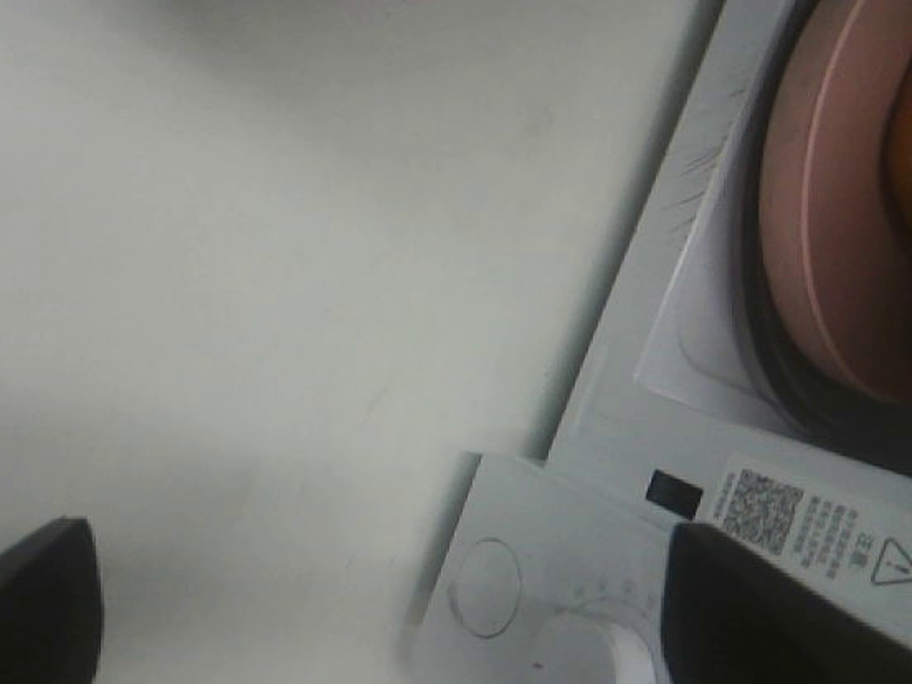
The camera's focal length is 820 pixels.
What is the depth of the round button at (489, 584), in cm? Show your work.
Physical size ≈ 3.7 cm
Edges: (468, 630), (507, 548)
Apparent size = √((507 - 468)² + (630 - 548)²) = 91 px
Depth = focal length × physical size / apparent size = 820 × 3.7 / 91 = 33.3 cm
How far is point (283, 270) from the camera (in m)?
0.290
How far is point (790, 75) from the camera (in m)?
0.302
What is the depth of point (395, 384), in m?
0.324
